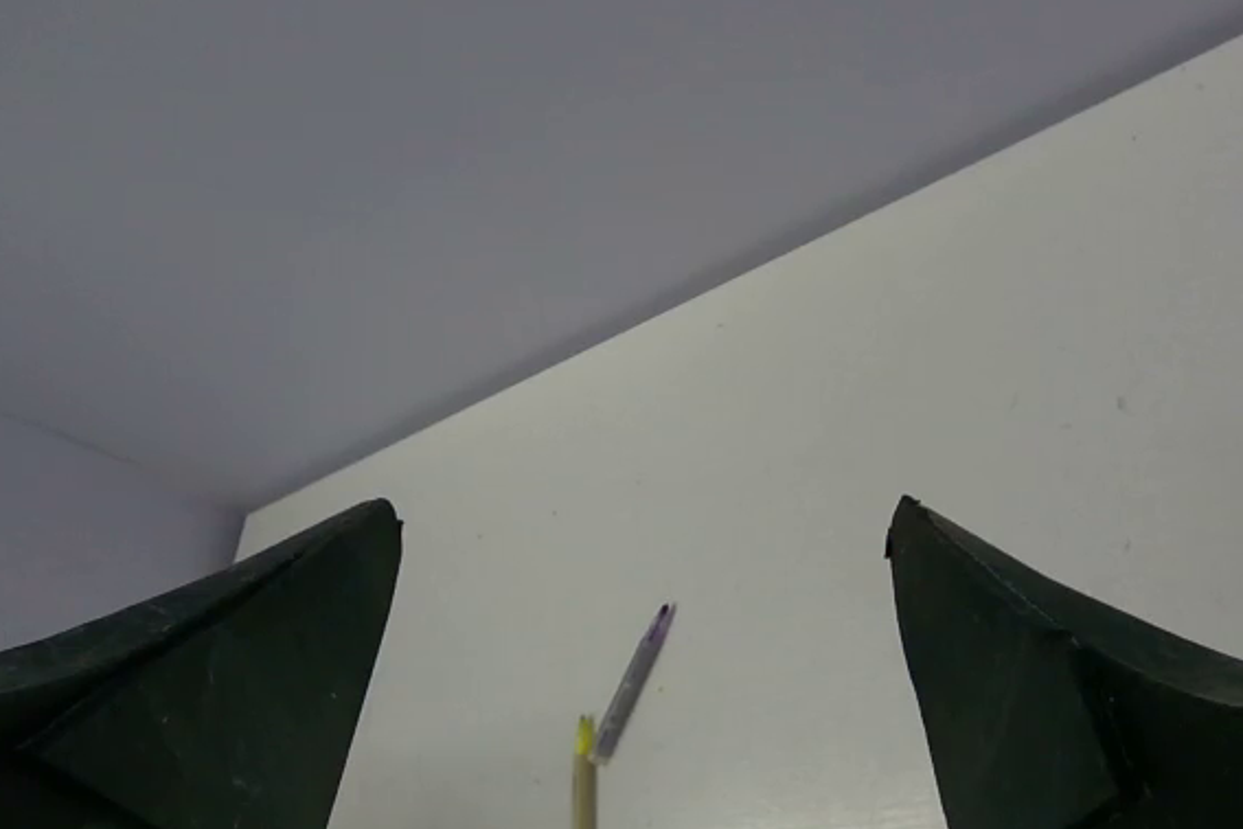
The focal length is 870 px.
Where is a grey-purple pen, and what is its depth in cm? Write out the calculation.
Location: (632, 680)
Endpoints: (597, 760), (668, 604)
Size in the image = sqrt((668 - 597)^2 + (760 - 604)^2) = 171 px
Actual size ≈ 10.5 cm
Distance from the camera = focal length * actual size / size in the image = 870 * 10.5 / 171 = 53.4 cm
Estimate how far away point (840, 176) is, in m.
0.591
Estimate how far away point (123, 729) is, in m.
0.077
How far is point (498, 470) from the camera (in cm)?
73.3
